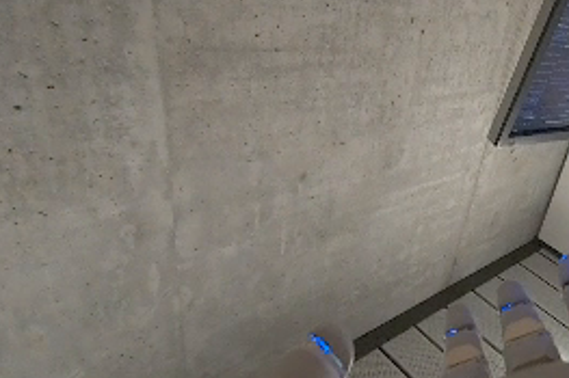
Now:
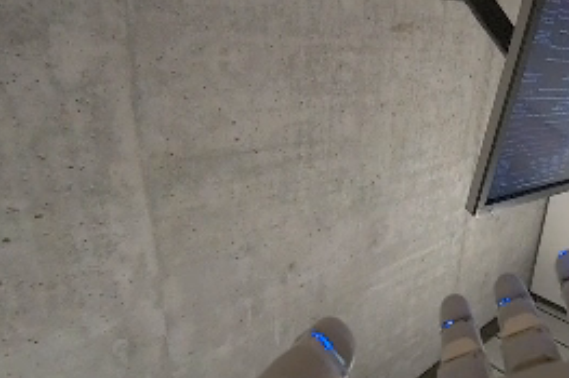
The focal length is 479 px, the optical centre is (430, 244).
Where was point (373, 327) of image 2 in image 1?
[377, 249]
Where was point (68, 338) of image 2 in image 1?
[77, 216]
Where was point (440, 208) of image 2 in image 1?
[458, 139]
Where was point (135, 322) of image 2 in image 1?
[143, 210]
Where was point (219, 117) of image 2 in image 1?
[241, 8]
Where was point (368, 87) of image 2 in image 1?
out of view
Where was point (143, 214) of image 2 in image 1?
[157, 101]
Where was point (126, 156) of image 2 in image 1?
[142, 36]
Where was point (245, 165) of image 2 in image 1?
[264, 64]
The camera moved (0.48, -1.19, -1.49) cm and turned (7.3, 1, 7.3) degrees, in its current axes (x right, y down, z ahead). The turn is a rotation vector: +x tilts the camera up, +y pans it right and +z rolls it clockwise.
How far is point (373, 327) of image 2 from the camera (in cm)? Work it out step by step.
Same point in image 1: (377, 249)
Lens distortion: small, but non-square pixels can throw off triangulation
Depth by eye ≈ 166.2 cm
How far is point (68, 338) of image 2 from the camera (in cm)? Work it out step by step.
Same point in image 1: (77, 216)
Lens distortion: small, but non-square pixels can throw off triangulation
Depth by eye ≈ 92.2 cm
